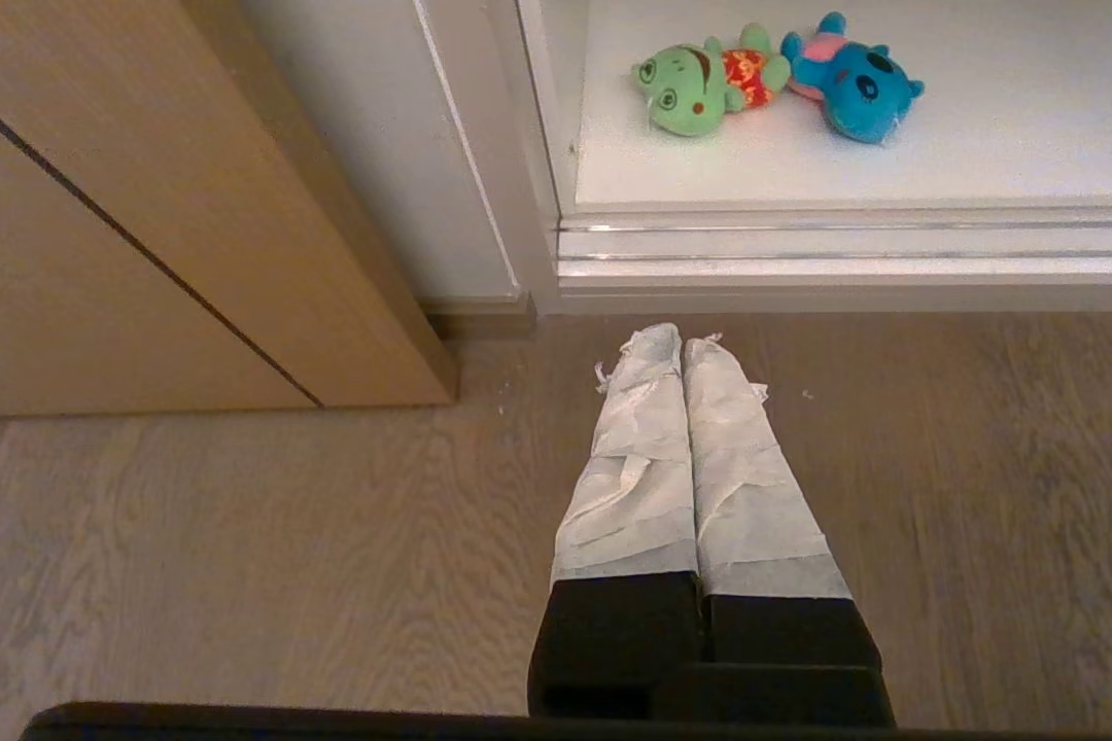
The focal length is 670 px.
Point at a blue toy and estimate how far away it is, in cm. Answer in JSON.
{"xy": [850, 75], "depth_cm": 77.0}
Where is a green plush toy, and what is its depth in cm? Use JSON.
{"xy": [704, 83], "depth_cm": 79.0}
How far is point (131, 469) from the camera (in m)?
0.798
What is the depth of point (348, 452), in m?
0.788
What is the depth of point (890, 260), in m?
0.775
